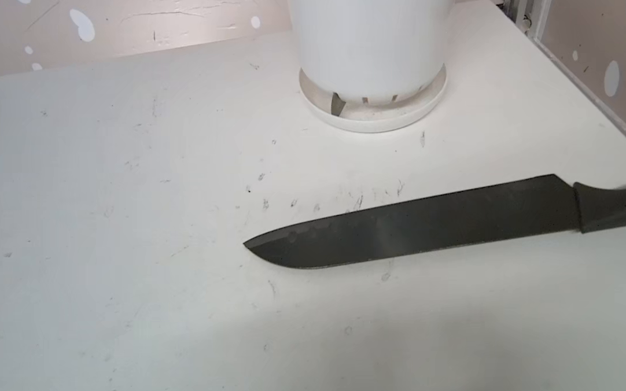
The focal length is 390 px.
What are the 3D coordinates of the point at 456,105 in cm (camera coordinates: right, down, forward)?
(11.4, -6.6, 29.6)

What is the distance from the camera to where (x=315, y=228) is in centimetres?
23.3

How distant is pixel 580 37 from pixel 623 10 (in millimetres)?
52

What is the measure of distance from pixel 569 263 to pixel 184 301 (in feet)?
0.683

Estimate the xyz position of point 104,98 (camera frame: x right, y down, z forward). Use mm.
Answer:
(-172, -76, 362)

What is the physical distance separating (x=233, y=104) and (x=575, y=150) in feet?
0.862

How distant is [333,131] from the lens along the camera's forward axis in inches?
11.54

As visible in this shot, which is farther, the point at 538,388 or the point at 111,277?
the point at 111,277

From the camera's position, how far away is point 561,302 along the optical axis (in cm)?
18.1

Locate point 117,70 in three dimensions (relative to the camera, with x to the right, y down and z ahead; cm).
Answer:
(-17.6, -10.6, 39.3)

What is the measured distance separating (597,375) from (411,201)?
126 millimetres

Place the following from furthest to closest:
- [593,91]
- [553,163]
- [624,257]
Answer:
[593,91] > [553,163] > [624,257]

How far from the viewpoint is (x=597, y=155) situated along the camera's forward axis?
24.5cm

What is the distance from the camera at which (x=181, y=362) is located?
19.4 centimetres

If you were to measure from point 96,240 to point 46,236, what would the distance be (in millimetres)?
33

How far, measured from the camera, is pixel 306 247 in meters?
0.224

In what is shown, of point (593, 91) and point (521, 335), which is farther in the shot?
point (593, 91)

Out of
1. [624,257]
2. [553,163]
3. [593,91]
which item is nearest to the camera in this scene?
[624,257]

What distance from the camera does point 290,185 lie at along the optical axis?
0.261 meters

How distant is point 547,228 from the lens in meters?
0.208

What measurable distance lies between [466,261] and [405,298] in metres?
0.041

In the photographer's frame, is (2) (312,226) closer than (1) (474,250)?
No

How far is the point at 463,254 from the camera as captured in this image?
0.208 metres
